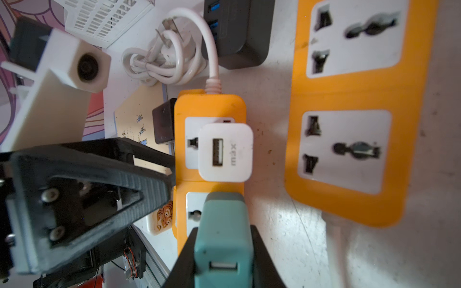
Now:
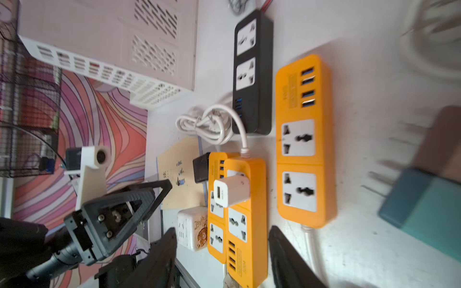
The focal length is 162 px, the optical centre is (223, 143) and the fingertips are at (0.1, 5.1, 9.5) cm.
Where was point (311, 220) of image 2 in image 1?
[360, 211]
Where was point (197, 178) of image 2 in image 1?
[158, 138]
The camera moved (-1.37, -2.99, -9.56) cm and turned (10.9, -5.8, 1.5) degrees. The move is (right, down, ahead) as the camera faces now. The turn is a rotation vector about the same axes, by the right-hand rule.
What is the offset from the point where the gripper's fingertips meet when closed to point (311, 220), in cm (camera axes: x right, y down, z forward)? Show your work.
Same point in image 1: (360, 211)
Lens distortion: small
Without the rotation = (360, 211) rotated by (-10.9, 5.8, -1.5) degrees = (412, 256)
Parallax in x = 412 - 311 = 101 px
Pixels from centre = 412 - 223 = 189 px
Depth = (focal length × move right - pixels from centre × move ahead) / parallax = (162 × (-1.37) - 189 × (-9.56)) / 101 = (-221.94 - (-1806.84)) / 101 = 1584.9 / 101 = 15.7 cm
Right of the camera ≈ 8.5 cm
Down from the camera ≈ 7.0 cm
From the fingertips = (right, down, depth) - fingertips = (8.5, 7.0, 15.7) - (0.1, 5.1, 9.5) = (8.4, 1.9, 6.2) cm
If I closed now, would that point be between the fingertips? no
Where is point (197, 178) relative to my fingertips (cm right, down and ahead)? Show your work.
Same point in image 1: (158, 138)
Lens distortion: small
Without the rotation = (158, 138) rotated by (-10.9, 5.8, -1.5) degrees = (176, 170)
Parallax in x = 176 - 197 = -21 px
Pixels from centre = 176 - 223 = -47 px
Depth = (focal length × move right - pixels from centre × move ahead) / parallax = (162 × (-1.37) - (-47) × (-9.56)) / (-21) = (-221.94 - 449.32) / (-21) = -671.26 / (-21) = 32.0 cm
Right of the camera ≈ -5.1 cm
Down from the camera ≈ 6.5 cm
From the fingertips = (right, down, depth) - fingertips = (-5.1, 6.5, 32.0) - (0.1, 5.1, 9.5) = (-5.2, 1.4, 22.5) cm
If I closed now, would that point be between the fingertips? no
